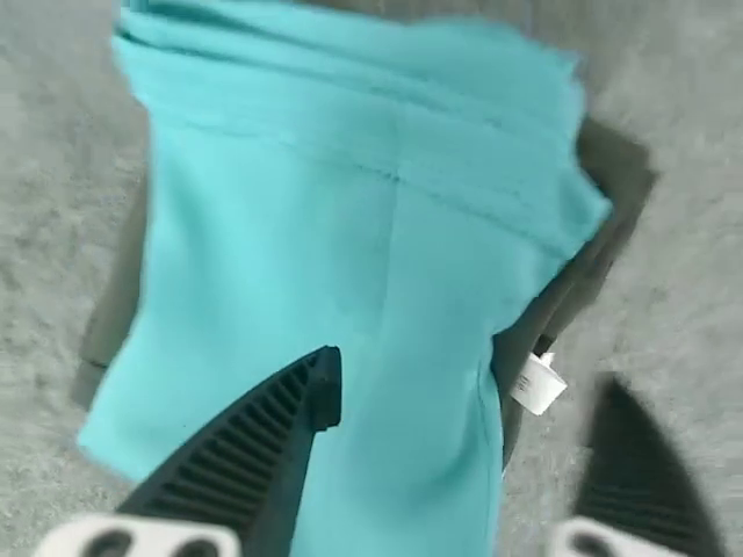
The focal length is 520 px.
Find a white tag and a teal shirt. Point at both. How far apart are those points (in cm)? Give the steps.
White tag: at (538, 385), depth: about 15.8 cm
Teal shirt: at (437, 150), depth: about 15.8 cm
Gap across the image: about 7.7 cm
Depth gap = 15.8 - 15.8 = 0.0 cm
Distance = sqrt(gap across the image^2 + depth gap^2) = sqrt(7.7^2 + 0.0^2) = 7.7 cm
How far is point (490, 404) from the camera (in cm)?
15.7
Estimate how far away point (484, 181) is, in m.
0.156
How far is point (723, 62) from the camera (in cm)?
22.2
